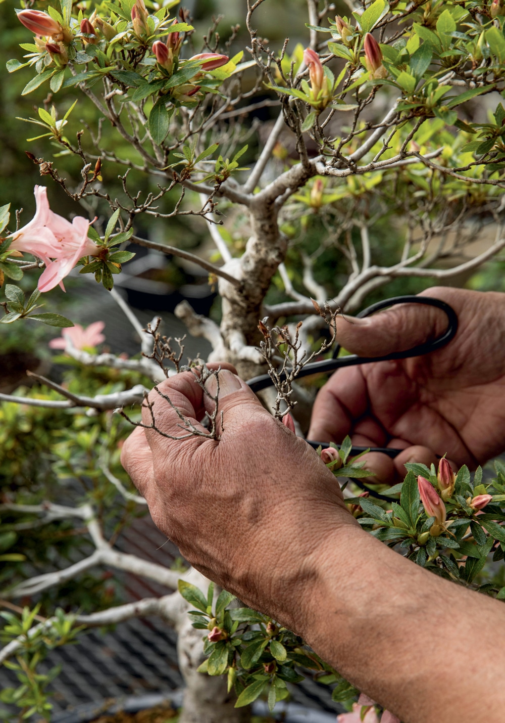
Find the real distance, not the image one, between the open pink blossom at (53, 241) and the green leaf at (410, 497).
approx. 209 millimeters

From end to end, how long is the green leaf at (410, 497)?
approx. 27 millimeters

To grasp the green leaf at (410, 497), what opening width is needed?
approx. 9 millimeters

What depth would a depth sensor at the camera report for the green leaf at (410, 497)?
approx. 387 millimeters

